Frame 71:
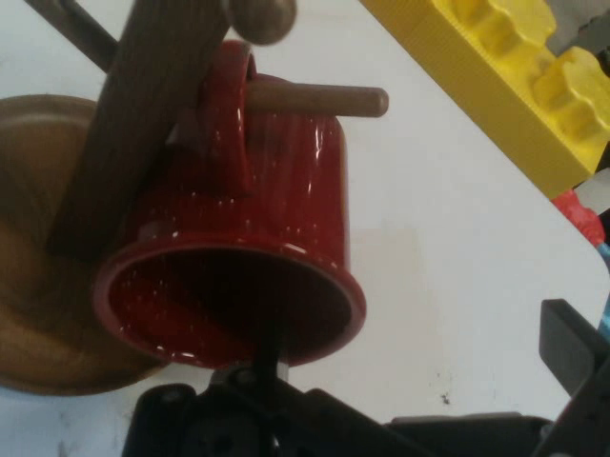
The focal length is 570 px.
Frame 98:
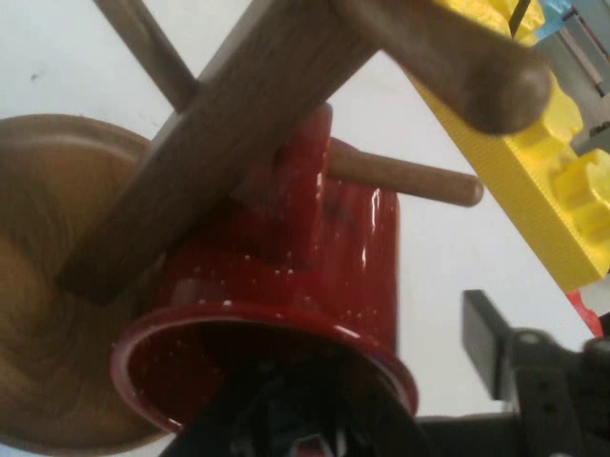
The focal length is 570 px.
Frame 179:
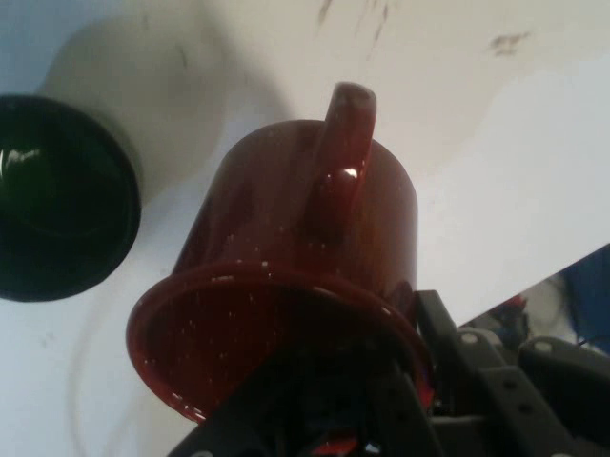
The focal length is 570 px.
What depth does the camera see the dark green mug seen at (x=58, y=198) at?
317 millimetres
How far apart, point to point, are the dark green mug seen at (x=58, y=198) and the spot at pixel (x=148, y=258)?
59 millimetres
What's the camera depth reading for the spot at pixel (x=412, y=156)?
351 millimetres
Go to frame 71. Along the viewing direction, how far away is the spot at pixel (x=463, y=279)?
401 millimetres
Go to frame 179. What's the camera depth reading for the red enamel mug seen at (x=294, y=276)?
136 millimetres
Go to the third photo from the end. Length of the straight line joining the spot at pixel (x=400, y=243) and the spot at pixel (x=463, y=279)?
55 millimetres
